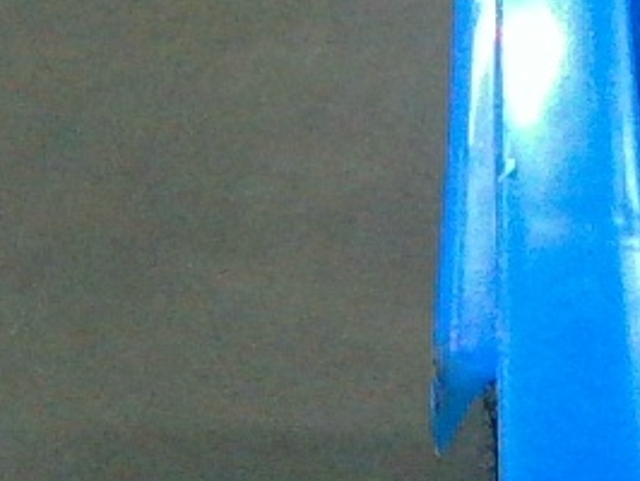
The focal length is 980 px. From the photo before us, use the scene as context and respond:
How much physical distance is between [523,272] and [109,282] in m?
0.443

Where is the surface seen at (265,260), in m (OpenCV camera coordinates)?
(-0.026, 0.010, 0.517)

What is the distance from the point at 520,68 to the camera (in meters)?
0.106

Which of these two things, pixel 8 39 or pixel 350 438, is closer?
pixel 350 438

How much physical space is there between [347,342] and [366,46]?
0.888ft

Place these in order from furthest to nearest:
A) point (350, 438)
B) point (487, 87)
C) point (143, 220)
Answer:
point (143, 220) → point (350, 438) → point (487, 87)

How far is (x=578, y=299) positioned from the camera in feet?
0.293

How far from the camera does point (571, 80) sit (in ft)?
0.342

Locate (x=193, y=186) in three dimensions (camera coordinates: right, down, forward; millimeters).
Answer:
(-69, -31, 572)

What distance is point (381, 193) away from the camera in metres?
0.545

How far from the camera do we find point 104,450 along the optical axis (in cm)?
43.3

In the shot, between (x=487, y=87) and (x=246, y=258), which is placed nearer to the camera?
(x=487, y=87)

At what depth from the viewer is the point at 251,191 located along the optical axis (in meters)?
0.562

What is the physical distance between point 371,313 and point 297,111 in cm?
18.8

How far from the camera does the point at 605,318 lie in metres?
0.088

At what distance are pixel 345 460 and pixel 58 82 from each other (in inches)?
14.68

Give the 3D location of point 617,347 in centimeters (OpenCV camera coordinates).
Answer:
(2.7, 1.0, 8.6)

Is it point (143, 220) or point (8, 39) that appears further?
point (8, 39)

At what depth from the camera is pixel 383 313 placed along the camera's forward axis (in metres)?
0.473

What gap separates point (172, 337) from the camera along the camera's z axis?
0.481 m

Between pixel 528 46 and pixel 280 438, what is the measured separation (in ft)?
1.110

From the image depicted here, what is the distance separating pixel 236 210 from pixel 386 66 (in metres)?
0.162

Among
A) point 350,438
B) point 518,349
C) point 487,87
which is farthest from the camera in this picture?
point 350,438
